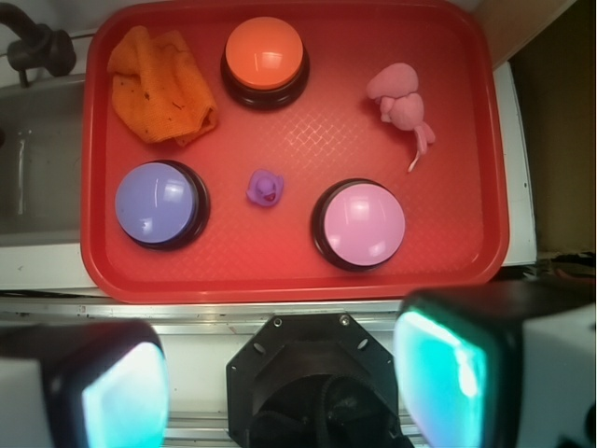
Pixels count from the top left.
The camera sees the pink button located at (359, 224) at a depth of 0.268 m.
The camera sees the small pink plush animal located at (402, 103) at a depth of 0.277 m.
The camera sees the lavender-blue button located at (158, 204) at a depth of 0.269 m.
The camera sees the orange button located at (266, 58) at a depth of 0.274 m.
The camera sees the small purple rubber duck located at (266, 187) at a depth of 0.278 m.
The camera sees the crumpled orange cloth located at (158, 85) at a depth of 0.270 m.
